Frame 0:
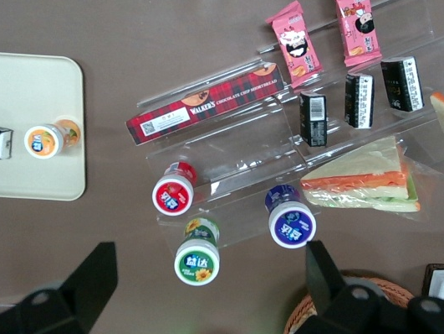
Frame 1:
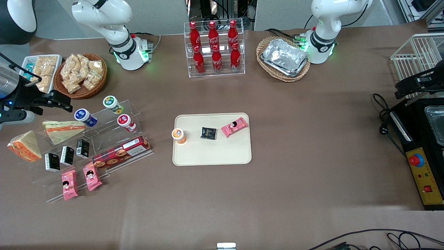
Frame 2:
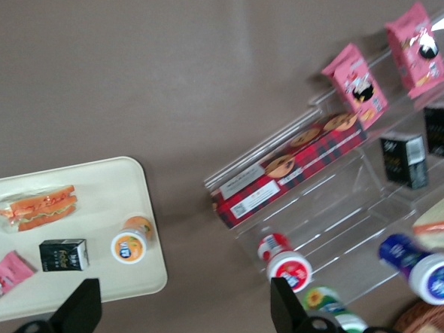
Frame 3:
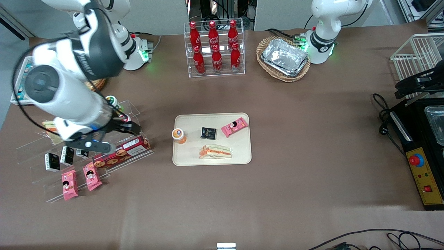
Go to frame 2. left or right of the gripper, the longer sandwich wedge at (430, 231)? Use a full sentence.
Horizontally, the longer sandwich wedge at (430, 231) is offset from the gripper to the right.
